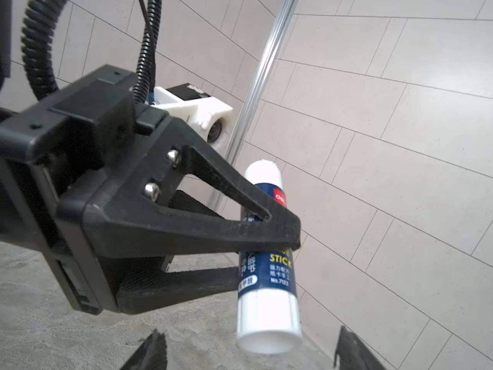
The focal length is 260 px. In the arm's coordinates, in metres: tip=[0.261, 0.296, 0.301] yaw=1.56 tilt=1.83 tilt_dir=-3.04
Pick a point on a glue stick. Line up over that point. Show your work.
Glue stick: pixel (270, 333)
Spot straight below the gripper: (247, 348)
Gap right in the image ≈ 0.005 m
Gap up in the image ≈ 0.000 m
Image right, in the arm's axes = (cos(yaw), sin(yaw)) = (cos(1.56), sin(1.56)) = (0.011, 1.000)
Image up, in the arm's axes = (-sin(yaw), cos(yaw)) = (-1.000, 0.011)
Move = gap right × image right + gap up × image up = 0.005 × (0.011, 1.000) + 0.000 × (-1.000, 0.011) = (0.000, 0.005) m
Target = tip + move = (0.261, 0.296) + (0.000, 0.005) = (0.261, 0.301) m
Distance to move = √(0.000² + 0.005²) = 0.005 m
Lined up already (within 0.02 m)? 0.005 < 0.02, so yes
